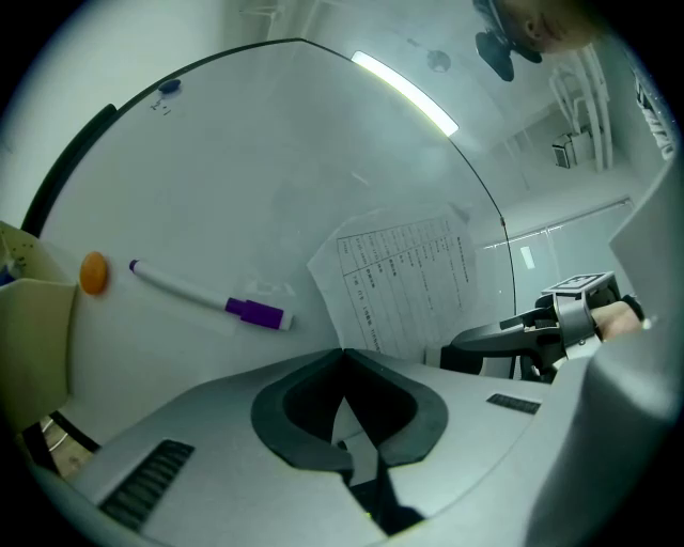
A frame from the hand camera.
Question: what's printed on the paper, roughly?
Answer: It has a ruled table with rows of small dark text.

Question: From this vantage point, how far off is the spot at pixel (289,138)? Report lengths in centimeters. Format: JSON
Answer: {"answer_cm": 12.8}

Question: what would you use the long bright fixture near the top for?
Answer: It's a ceiling light, used to light up the room.

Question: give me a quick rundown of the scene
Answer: A wide fisheye view looks past dark gripper fingers at a pale, glossy board. A marker, an orange oval object and a printed page are on it, and a cream-coloured bin sits at the left edge. Another gripper-like device is at the right, with part of a person's face at the top right.

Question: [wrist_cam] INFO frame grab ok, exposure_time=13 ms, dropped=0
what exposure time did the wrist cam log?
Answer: It logged an exposure time of 13 ms.

Question: Kindly provide the distance between the spot at pixel (266,248) and the purple-capped marker at pixel (208,299). Report lengths in centimeters. Format: JSON
Answer: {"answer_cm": 5.1}

